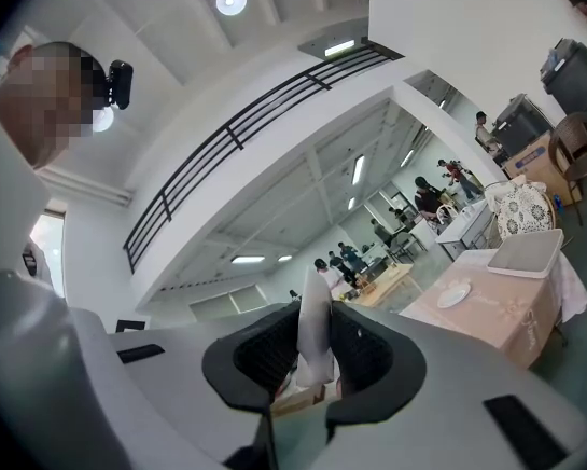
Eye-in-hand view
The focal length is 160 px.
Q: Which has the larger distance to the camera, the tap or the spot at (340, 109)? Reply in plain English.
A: I don't see any tap in this image.
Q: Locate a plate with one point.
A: (453, 294)
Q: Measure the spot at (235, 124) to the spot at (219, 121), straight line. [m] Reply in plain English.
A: Just about 0.34 m.
